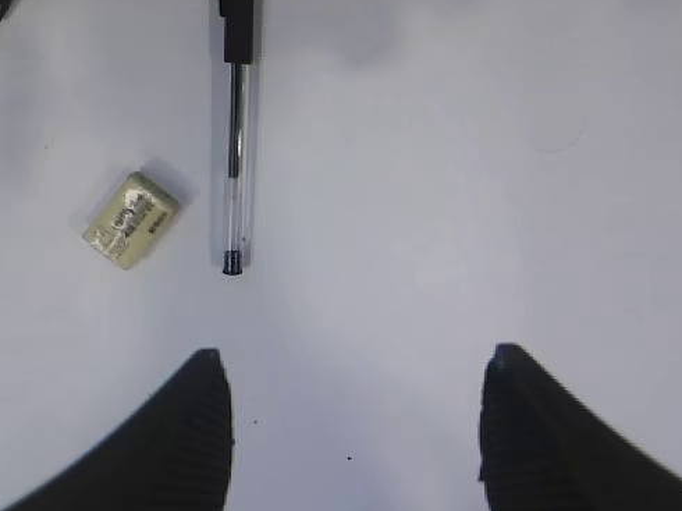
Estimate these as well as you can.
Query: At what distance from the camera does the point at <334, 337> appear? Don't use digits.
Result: Twenty-nine centimetres.
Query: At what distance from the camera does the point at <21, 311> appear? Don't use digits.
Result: Twenty-nine centimetres.
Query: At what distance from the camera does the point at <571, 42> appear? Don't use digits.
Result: Twenty-five centimetres.
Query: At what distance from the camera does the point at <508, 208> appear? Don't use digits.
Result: Twenty-seven centimetres.
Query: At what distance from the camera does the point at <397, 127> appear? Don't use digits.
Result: Twenty-six centimetres.
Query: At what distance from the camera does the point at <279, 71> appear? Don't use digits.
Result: Twenty-six centimetres.
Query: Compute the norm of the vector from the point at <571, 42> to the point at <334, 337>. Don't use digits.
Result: Fifteen centimetres.
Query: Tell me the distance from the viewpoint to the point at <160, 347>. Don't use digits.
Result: Twenty-nine centimetres.
